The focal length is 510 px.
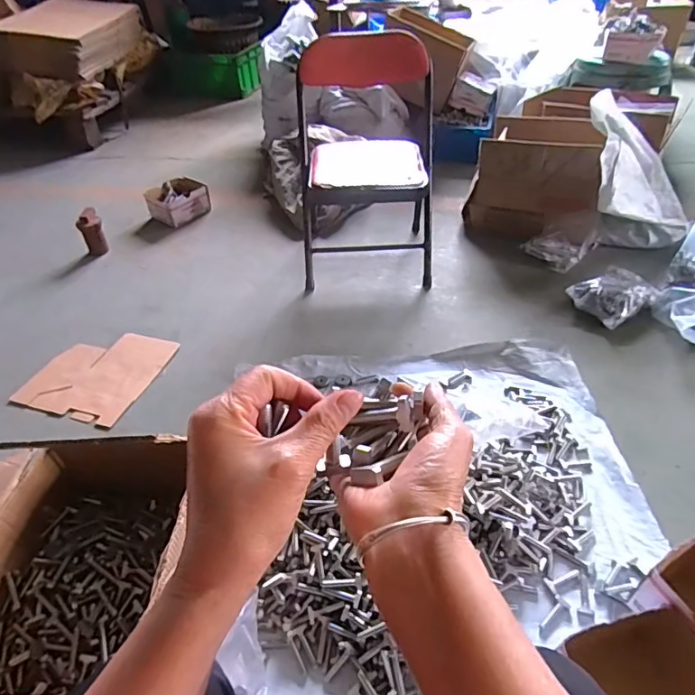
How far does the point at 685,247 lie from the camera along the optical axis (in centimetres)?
118.4

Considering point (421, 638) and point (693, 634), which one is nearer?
point (421, 638)

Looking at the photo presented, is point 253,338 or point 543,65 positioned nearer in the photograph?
point 253,338

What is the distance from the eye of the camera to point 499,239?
1.451 meters

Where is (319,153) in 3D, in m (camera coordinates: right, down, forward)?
(-0.072, -0.508, 1.340)

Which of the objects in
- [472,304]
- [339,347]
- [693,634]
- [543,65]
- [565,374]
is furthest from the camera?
[543,65]

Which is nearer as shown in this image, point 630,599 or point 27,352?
point 630,599

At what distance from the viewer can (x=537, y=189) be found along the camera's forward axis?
1382 millimetres

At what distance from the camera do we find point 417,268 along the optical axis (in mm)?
1371

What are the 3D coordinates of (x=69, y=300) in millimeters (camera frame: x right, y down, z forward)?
(-758, -129, 1390)

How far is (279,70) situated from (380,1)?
2.462 ft

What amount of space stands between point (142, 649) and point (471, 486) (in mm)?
645

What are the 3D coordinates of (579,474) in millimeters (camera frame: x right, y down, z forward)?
(389, 213, 859)

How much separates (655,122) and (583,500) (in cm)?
119.0

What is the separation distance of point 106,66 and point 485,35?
66.95 inches

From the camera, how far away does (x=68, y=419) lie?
3.457 feet

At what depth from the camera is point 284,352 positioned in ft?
3.764

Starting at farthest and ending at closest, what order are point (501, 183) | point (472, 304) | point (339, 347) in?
point (501, 183) → point (472, 304) → point (339, 347)

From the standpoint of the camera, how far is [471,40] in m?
1.916

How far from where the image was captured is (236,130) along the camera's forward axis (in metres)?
2.252

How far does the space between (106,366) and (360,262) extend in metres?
0.693

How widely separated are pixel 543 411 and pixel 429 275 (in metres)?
0.503

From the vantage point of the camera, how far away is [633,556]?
2.467ft
